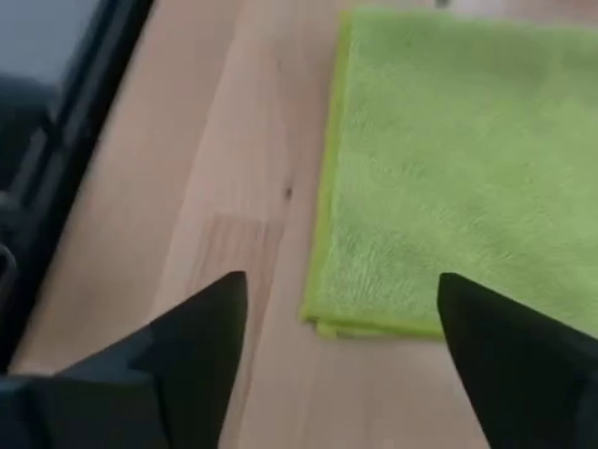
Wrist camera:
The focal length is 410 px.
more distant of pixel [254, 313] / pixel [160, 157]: pixel [160, 157]
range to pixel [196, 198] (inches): 7.3
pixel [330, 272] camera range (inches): 6.7
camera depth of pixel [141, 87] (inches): 8.1
